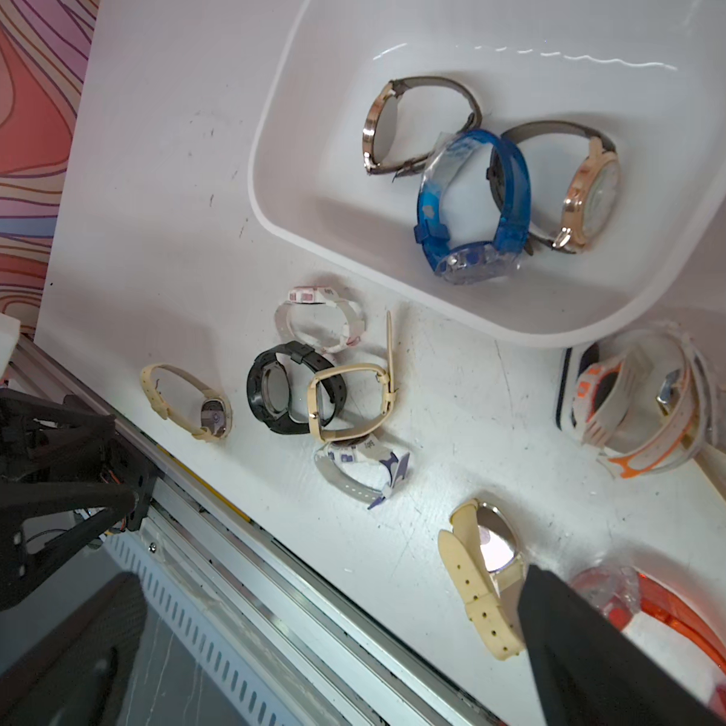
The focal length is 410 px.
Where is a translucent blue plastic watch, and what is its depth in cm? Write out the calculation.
Location: (480, 261)
Endpoints: (418, 200), (530, 214)
Apparent size = √((530 − 418)² + (214 − 200)²) = 113 px
Physical size ≈ 6.6 cm
Depth = focal length × physical size ÷ apparent size = 410 × 6.6 ÷ 113 = 23.9 cm
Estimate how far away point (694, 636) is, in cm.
17.3
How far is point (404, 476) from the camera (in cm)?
26.2
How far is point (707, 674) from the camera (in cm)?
18.7
